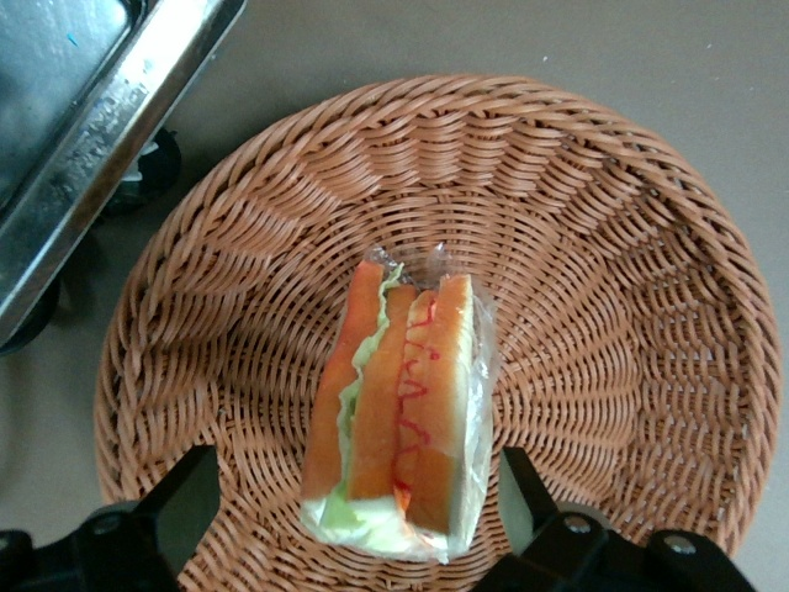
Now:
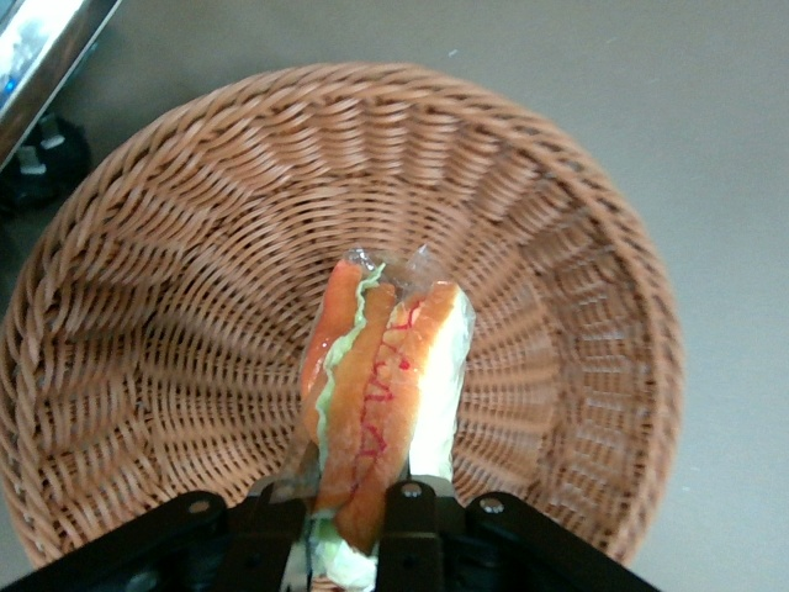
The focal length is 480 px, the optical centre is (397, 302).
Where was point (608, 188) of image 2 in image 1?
[715, 207]
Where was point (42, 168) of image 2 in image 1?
[139, 176]
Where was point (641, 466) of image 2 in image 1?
[729, 491]
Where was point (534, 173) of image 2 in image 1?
[636, 189]
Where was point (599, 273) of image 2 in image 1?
[695, 292]
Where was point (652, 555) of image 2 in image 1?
hidden
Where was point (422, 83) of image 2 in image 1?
[532, 97]
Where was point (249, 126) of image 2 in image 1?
[353, 138]
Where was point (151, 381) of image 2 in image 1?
[233, 389]
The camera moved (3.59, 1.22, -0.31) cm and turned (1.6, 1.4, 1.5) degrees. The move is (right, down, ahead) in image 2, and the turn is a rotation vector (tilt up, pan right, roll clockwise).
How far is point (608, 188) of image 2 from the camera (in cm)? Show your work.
In image 1: (715, 207)
Lens distortion: small
Corrected for the turn = (715, 207) rotated by (-1.6, -1.4, -1.5) degrees = (694, 214)
Shift in x = 694 - 608 = 86 px
Pixels from centre = 694 - 397 = 297 px
Depth = (focal length · move right - pixels from centre · move ahead) / shift = (480 · 3.59 - 297 · (-0.31)) / 86 = (1723.2 - (-92.07)) / 86 = 1815.27 / 86 = 21.1 cm
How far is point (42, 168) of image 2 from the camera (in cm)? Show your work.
In image 1: (139, 176)
Lens distortion: small
Corrected for the turn = (139, 176) rotated by (-1.6, -1.4, -1.5) degrees = (122, 196)
Shift in x = 122 - 42 = 80 px
Pixels from centre = 122 - 397 = -275 px
Depth = (focal length · move right - pixels from centre · move ahead) / shift = (480 · 3.59 - (-275) · (-0.31)) / 80 = (1723.2 - 85.25) / 80 = 1637.95 / 80 = 20.5 cm
